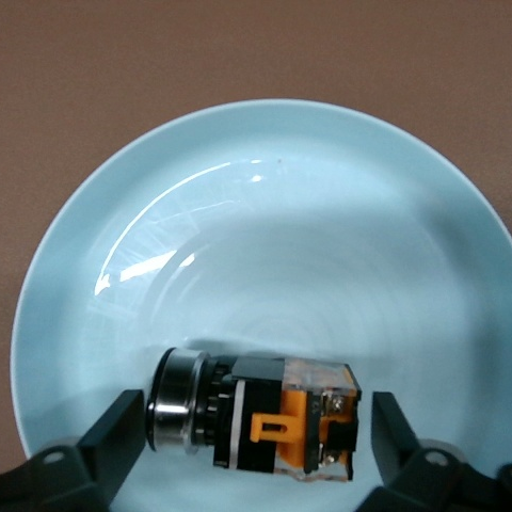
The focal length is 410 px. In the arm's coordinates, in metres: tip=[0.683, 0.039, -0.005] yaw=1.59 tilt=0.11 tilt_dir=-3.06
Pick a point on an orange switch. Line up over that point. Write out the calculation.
Orange switch: at (260, 421)
Going straight down, the gripper lands at: (258, 416)
Offset right in the picture ≈ 0.004 m
Offset up in the picture ≈ 0.012 m
Picture right, in the arm's axes = (cos(yaw), sin(yaw)) = (cos(1.59), sin(1.59)) = (-0.019, 1.000)
Picture up, in the arm's axes = (-sin(yaw), cos(yaw)) = (-1.000, -0.019)
Move = offset right × picture right + offset up × picture up = 0.004 × (-0.019, 1.000) + 0.012 × (-1.000, -0.019) = (-0.012, 0.004) m
Target = tip + move = (0.683, 0.039) + (-0.012, 0.004) = (0.671, 0.043) m
Distance to move = √((-0.012)² + 0.004²) = 0.013 m
Lined up before moving (within 0.02 m)? 0.013 < 0.02, so yes
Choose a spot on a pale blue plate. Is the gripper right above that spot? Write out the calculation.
Pale blue plate: at (260, 192)
Going straight down, the gripper lands at: (258, 416)
Offset right in the picture ≈ 0.004 m
Offset up in the picture ≈ 0.088 m
Picture right, in the arm's axes = (cos(yaw), sin(yaw)) = (cos(1.59), sin(1.59)) = (-0.019, 1.000)
Picture up, in the arm's axes = (-sin(yaw), cos(yaw)) = (-1.000, -0.019)
Move = offset right × picture right + offset up × picture up = 0.004 × (-0.019, 1.000) + 0.088 × (-1.000, -0.019) = (-0.088, 0.002) m
Target = tip + move = (0.683, 0.039) + (-0.088, 0.002) = (0.595, 0.041) m
Distance to move = √((-0.088)² + 0.002²) = 0.088 m
Lined up (within 0.02 m)? 0.088 ≥ 0.02, so no
